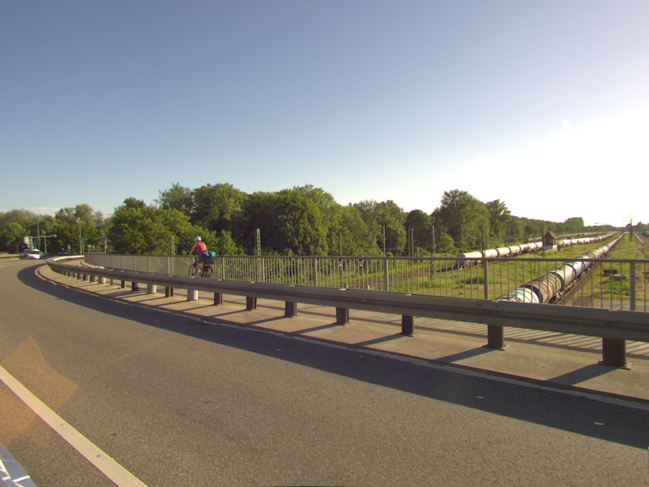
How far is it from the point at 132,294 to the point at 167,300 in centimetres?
262

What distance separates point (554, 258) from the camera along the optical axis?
24.8 feet

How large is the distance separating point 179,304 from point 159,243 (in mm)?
68568

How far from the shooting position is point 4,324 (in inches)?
328

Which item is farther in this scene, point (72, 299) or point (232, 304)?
point (72, 299)

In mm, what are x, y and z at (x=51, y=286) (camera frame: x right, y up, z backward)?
(-12392, -1896, -17875)

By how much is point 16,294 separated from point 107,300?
5.28 meters

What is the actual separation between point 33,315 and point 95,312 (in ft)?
4.92

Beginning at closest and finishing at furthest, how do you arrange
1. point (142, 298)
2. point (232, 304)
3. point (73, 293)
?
point (232, 304)
point (142, 298)
point (73, 293)

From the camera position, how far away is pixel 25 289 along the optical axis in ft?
55.5

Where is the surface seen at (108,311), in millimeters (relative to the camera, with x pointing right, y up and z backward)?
(-5561, -1703, -10154)

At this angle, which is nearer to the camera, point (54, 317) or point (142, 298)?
point (54, 317)

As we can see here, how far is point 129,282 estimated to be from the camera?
12.9m

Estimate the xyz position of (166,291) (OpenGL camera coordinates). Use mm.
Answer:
(-5336, -1567, -13391)

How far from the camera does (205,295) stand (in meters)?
11.9

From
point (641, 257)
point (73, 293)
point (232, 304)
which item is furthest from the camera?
point (73, 293)

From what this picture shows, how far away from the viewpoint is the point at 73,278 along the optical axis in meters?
20.2

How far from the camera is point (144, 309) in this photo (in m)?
10.3

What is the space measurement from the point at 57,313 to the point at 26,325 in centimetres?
181

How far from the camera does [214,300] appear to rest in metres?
9.81

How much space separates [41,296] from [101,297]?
264cm

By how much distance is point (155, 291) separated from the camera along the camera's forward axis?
42.3 feet

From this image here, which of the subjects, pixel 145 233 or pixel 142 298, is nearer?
pixel 142 298
